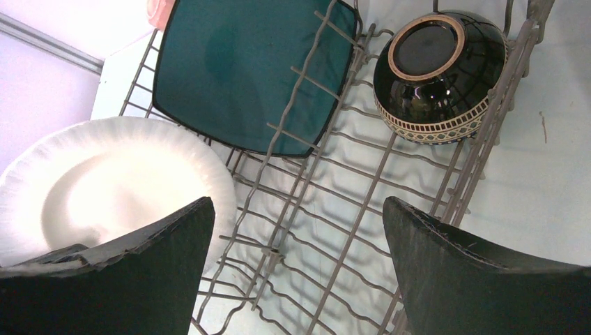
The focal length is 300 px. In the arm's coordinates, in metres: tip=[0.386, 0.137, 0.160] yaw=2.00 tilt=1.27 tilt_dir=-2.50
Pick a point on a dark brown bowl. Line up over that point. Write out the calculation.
Dark brown bowl: at (439, 67)
Spot straight below the gripper: (394, 231)
Offset right in the image ≈ 0.065 m
Offset up in the image ≈ 0.101 m
Image right, in the arm's axes = (cos(yaw), sin(yaw)) = (cos(2.00), sin(2.00)) = (-0.416, 0.909)
Image up, in the arm's axes = (-sin(yaw), cos(yaw)) = (-0.909, -0.416)
Move = offset right × image right + offset up × image up = 0.065 × (-0.416, 0.909) + 0.101 × (-0.909, -0.416) = (-0.119, 0.017) m
Goal = tip + move = (0.386, 0.137) + (-0.119, 0.017) = (0.267, 0.154) m
Length of the move = √((-0.119)² + 0.017²) = 0.120 m
Lined up already (within 0.02 m)? 0.120 ≥ 0.02, so no
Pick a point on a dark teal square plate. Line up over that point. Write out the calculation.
Dark teal square plate: at (244, 70)
Spot straight below the gripper: (394, 231)
Offset right in the image ≈ -0.106 m
Offset up in the image ≈ 0.158 m
Image right, in the arm's axes = (cos(yaw), sin(yaw)) = (cos(2.00), sin(2.00)) = (-0.416, 0.909)
Image up, in the arm's axes = (-sin(yaw), cos(yaw)) = (-0.909, -0.416)
Move = offset right × image right + offset up × image up = -0.106 × (-0.416, 0.909) + 0.158 × (-0.909, -0.416) = (-0.100, -0.162) m
Goal = tip + move = (0.386, 0.137) + (-0.100, -0.162) = (0.286, -0.025) m
Length of the move = √((-0.100)² + (-0.162)²) = 0.190 m
Lined up already (within 0.02 m)? 0.190 ≥ 0.02, so no
